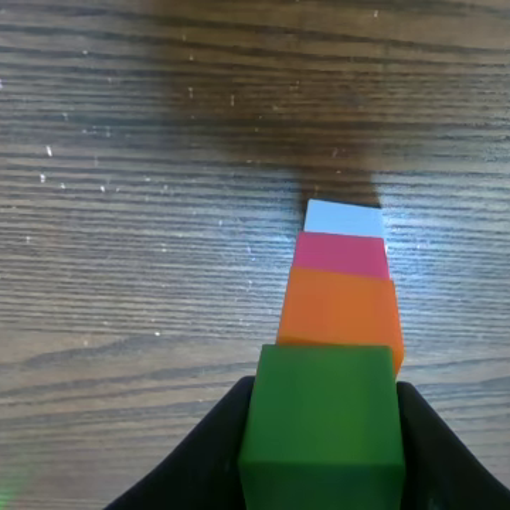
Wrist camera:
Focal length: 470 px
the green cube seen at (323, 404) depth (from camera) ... 0.08 m
